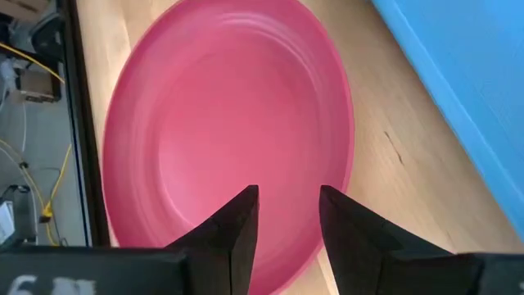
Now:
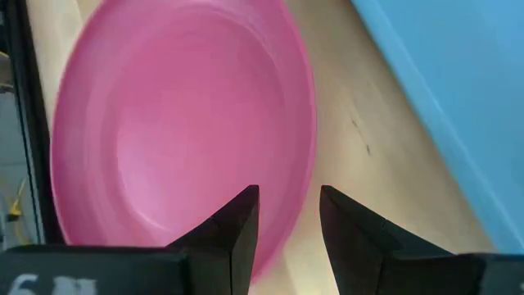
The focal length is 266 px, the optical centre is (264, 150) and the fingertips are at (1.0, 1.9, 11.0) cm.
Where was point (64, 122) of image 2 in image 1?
[114, 127]
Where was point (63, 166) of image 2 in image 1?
[111, 168]
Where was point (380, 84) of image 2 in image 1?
[411, 98]
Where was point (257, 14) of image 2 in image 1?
[295, 35]
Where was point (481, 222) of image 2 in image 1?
[515, 230]
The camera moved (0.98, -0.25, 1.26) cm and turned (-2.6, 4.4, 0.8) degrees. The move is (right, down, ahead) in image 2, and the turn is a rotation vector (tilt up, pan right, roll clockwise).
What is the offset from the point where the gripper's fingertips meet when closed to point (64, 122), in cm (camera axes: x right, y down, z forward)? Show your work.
Same point in image 1: (114, 127)
Lens distortion: small
Without the rotation = (114, 127) rotated by (2.6, -4.4, -0.8) degrees = (85, 116)
Shift in x = 85 - 64 = 21 px
Pixels from centre = 85 - 264 = -179 px
Depth = (focal length · move right - pixels from centre · move ahead) / shift = (266 · 0.98 - (-179) · 1.26) / 21 = (260.68 - (-225.54)) / 21 = 486.22 / 21 = 23.2 cm
Right of the camera ≈ -17.7 cm
Down from the camera ≈ -2.4 cm
Offset = (right, down, depth) - fingertips = (-17.7, -2.4, 23.2) - (1.0, 1.9, 11.0) = (-18.7, -4.3, 12.2) cm
If I closed now, would that point be between the fingertips? no
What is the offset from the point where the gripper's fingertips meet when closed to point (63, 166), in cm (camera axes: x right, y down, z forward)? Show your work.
Same point in image 1: (111, 168)
Lens distortion: small
Without the rotation = (111, 168) rotated by (2.6, -4.4, -0.8) degrees = (83, 159)
Shift in x = 83 - 63 = 20 px
Pixels from centre = 83 - 264 = -181 px
Depth = (focal length · move right - pixels from centre · move ahead) / shift = (266 · 0.98 - (-181) · 1.26) / 20 = (260.68 - (-228.06)) / 20 = 488.74 / 20 = 24.4 cm
Right of the camera ≈ -18.7 cm
Down from the camera ≈ 1.5 cm
Offset = (right, down, depth) - fingertips = (-18.7, 1.5, 24.4) - (1.0, 1.9, 11.0) = (-19.7, -0.4, 13.4) cm
If I closed now, would that point be between the fingertips? no
